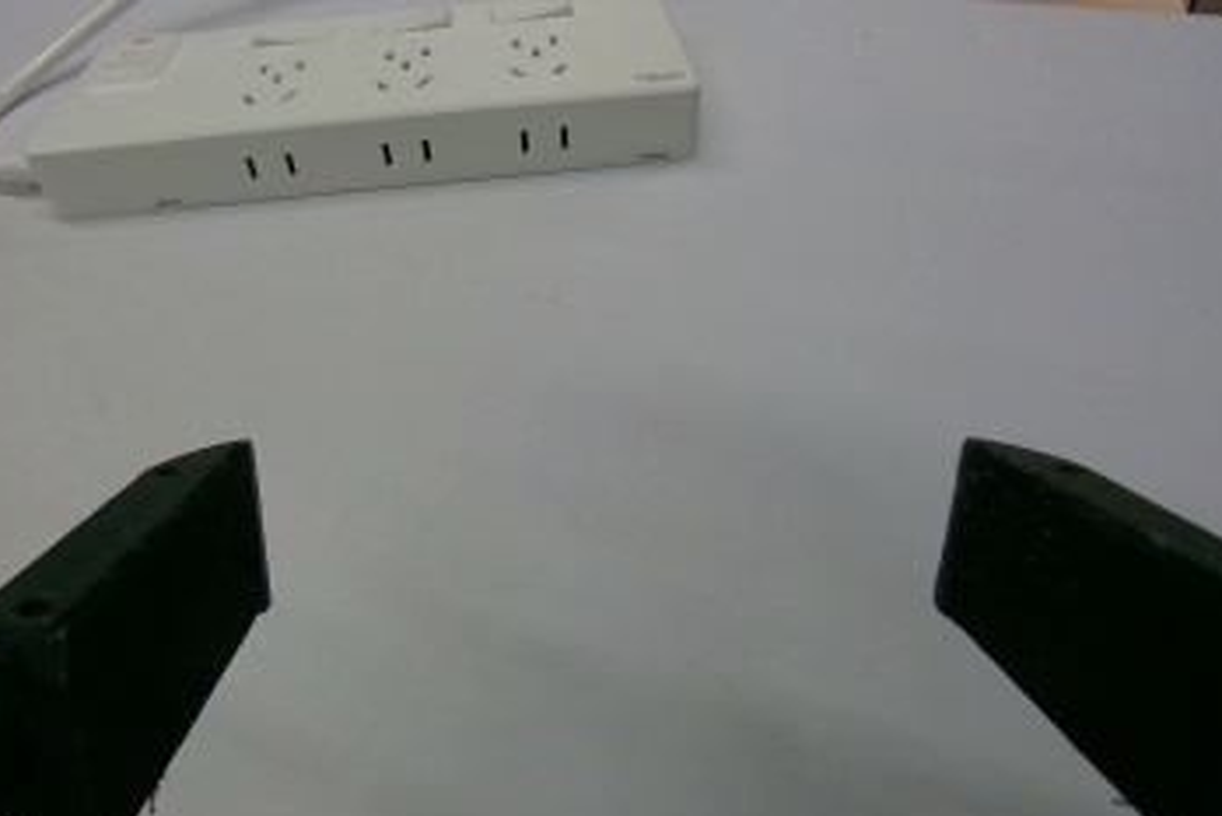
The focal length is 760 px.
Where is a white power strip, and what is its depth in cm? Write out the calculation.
Location: (512, 85)
Edges: (34, 134), (689, 70)
Size in pixels = √((689 − 34)² + (134 − 70)²) = 658 px
Actual size ≈ 21.0 cm
Distance = focal length × actual size ÷ size in pixels = 760 × 21.0 ÷ 658 = 24.3 cm
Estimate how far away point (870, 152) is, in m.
0.24
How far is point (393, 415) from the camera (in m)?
0.18
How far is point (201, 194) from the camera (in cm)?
24.7
